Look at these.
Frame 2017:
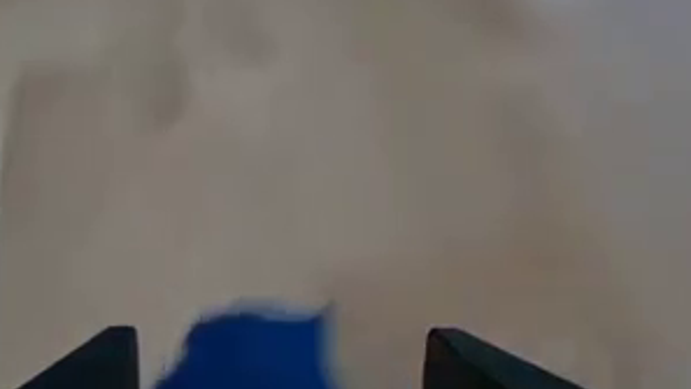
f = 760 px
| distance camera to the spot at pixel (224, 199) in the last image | 0.31 m |
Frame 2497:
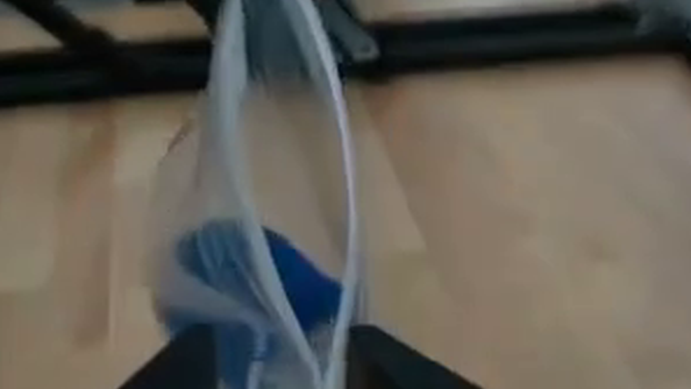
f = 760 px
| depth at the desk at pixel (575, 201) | 0.59 m |
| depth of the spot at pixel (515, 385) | 0.45 m |
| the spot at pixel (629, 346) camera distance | 0.48 m |
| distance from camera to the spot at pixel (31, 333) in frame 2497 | 0.45 m |
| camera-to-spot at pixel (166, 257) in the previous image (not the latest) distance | 0.29 m |
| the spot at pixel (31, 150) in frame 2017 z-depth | 0.33 m |
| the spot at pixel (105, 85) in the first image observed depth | 0.36 m |
